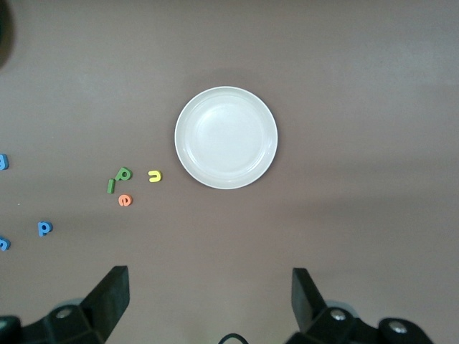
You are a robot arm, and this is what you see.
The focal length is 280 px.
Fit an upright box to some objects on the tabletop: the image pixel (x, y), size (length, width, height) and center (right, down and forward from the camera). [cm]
1. white plate: [226, 137], [19.5, 19.2, 1.8], [-0.7, -6.6, 55.1] cm

